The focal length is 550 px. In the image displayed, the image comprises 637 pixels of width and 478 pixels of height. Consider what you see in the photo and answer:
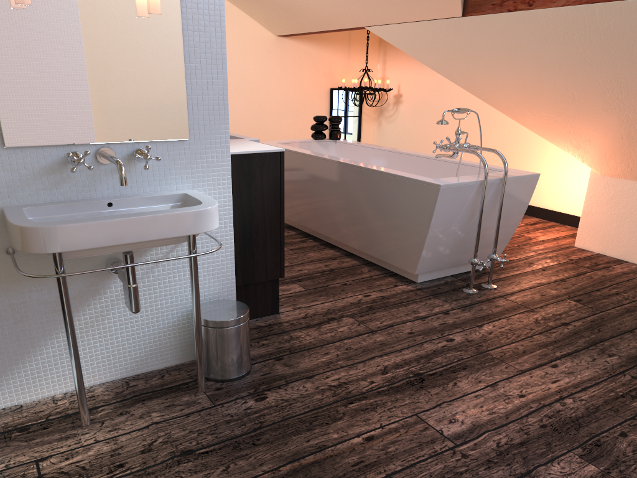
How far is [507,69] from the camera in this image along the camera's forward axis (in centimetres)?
374

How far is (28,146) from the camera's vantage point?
1.77 meters

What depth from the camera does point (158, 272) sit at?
2.16 m

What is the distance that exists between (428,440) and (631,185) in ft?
8.93

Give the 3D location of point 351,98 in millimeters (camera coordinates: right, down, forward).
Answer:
(383, -1867, 6341)

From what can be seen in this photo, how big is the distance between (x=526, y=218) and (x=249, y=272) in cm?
320

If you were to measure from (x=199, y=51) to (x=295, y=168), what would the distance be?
6.91 ft

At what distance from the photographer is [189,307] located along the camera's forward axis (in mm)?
2287

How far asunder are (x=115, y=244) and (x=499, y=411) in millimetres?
1492

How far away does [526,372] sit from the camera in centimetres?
234

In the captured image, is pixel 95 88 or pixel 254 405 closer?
pixel 95 88

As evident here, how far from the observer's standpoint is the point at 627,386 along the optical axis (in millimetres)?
2248

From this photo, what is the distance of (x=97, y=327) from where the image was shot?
2.11m

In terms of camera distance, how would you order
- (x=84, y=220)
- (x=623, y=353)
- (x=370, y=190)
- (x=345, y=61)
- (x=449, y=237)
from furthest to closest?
(x=345, y=61), (x=370, y=190), (x=449, y=237), (x=623, y=353), (x=84, y=220)

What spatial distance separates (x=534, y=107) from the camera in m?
3.83

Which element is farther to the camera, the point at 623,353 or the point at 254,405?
the point at 623,353

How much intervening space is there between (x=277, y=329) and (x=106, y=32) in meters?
1.49

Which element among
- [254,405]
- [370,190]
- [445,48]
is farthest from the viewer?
[445,48]

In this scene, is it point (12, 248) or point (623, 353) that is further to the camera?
point (623, 353)

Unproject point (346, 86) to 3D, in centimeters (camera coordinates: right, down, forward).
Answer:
(32, -202, 638)

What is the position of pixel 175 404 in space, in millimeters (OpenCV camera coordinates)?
(-537, 541, 2073)

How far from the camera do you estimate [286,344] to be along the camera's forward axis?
2.54 metres

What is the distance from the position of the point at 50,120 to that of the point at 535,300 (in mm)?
2564
